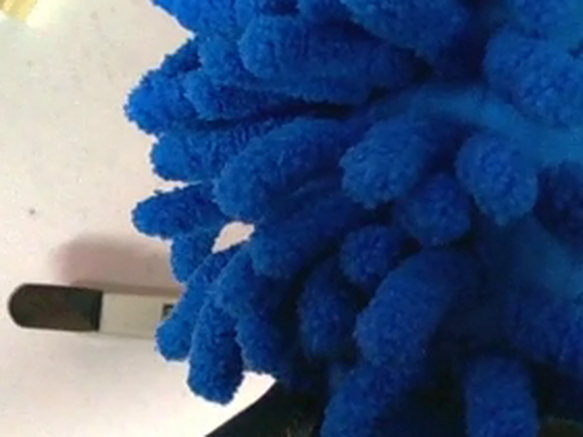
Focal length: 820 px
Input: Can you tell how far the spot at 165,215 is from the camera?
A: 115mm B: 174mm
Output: A: 115mm
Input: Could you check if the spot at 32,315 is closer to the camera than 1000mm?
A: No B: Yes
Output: B: Yes
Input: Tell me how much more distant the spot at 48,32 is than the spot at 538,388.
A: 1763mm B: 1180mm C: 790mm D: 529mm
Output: D: 529mm
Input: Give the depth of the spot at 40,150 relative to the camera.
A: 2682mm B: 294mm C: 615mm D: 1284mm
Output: C: 615mm
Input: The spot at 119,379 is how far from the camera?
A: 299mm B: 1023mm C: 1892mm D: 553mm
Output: D: 553mm
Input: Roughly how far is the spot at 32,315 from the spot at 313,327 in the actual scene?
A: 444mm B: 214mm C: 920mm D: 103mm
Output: A: 444mm
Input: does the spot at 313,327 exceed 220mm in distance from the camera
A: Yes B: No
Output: B: No
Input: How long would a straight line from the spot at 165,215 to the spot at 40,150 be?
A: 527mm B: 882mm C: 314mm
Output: A: 527mm
